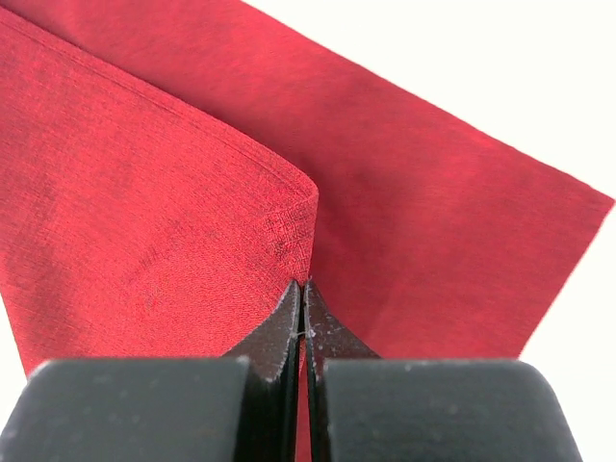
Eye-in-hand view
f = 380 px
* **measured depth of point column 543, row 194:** 9.0 inches
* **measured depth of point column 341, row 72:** 9.3 inches
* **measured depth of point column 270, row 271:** 9.2 inches
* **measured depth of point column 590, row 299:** 9.2 inches
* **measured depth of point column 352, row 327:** 9.7 inches
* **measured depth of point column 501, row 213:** 9.2 inches
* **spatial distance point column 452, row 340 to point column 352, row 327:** 2.5 inches
